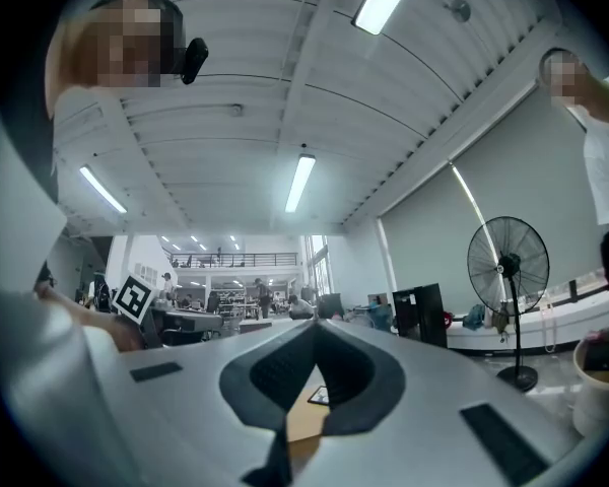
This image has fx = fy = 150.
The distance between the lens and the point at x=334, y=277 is 4.86 m.
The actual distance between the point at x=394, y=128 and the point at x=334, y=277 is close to 4.25 m.
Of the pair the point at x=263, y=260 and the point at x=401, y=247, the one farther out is the point at x=263, y=260.
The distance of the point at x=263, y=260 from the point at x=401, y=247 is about 5.03 m.
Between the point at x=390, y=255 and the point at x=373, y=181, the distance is 1.51 m.
